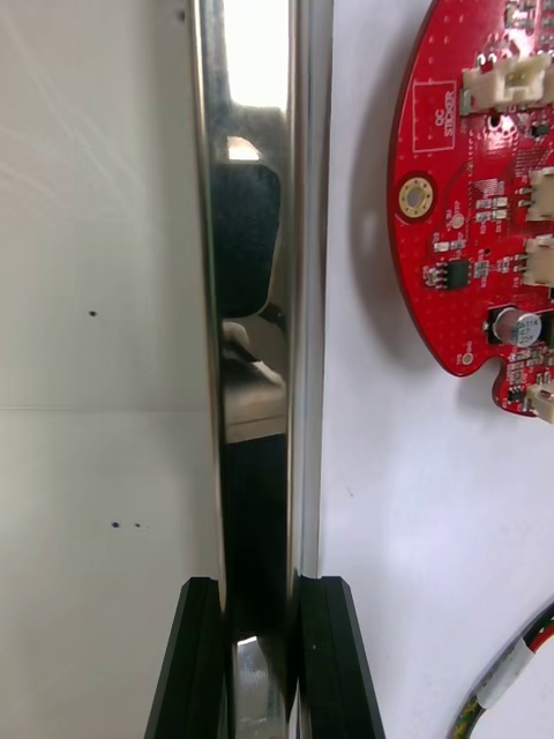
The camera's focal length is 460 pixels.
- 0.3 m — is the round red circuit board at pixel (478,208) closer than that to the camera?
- yes
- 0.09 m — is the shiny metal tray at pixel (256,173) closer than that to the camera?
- yes
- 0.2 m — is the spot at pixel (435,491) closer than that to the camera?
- yes
